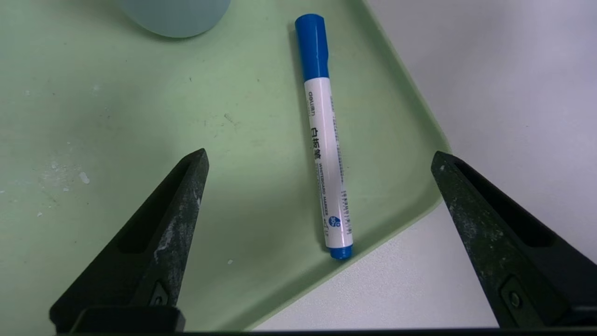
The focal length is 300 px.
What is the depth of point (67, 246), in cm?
17.4
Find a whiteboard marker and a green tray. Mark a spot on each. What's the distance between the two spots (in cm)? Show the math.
Whiteboard marker: pixel (324, 140), depth ≈ 17.4 cm
Green tray: pixel (116, 116), depth ≈ 17.7 cm
Offset across the image ≈ 12.4 cm
Depth offset = 17.7 − 17.4 = 0.3 cm
Straight-line distance = √(offset across the image² + depth offset²) = √(12.4² + 0.3²) = 12.4 cm
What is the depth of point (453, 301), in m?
0.196
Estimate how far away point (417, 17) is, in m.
0.198
